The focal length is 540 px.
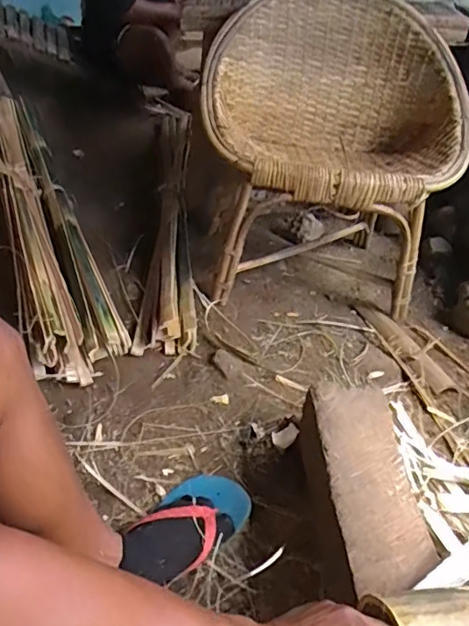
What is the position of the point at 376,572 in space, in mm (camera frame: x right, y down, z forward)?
(153, 282, 605)

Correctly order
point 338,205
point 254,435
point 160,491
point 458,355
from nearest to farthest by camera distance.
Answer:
point 160,491 → point 254,435 → point 338,205 → point 458,355

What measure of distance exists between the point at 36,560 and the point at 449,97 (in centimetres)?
123.8

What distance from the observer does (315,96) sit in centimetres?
132.1

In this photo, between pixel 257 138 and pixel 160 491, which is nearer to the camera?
pixel 160 491

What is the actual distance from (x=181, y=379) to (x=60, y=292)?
0.29 meters

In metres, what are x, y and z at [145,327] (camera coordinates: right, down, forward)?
(-0.180, 0.028, 1.088)

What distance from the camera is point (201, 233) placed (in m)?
1.51

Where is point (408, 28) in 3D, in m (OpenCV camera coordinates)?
(0.405, -0.662, 1.275)

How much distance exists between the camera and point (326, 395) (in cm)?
80.4

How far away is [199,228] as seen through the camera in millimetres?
1504

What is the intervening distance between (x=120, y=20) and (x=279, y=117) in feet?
4.19

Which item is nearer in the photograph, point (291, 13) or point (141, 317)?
point (141, 317)

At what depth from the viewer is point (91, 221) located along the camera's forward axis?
142.0cm

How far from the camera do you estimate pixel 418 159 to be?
1.20m

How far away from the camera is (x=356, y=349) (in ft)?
3.70

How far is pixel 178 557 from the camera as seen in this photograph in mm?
694

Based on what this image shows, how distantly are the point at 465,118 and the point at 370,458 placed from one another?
2.677 feet

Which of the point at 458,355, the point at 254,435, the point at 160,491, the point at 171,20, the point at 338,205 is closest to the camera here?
the point at 160,491

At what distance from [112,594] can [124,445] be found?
22.30 inches

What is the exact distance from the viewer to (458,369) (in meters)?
1.18

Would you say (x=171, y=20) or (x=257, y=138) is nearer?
(x=257, y=138)

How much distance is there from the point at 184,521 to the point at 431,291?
953 mm
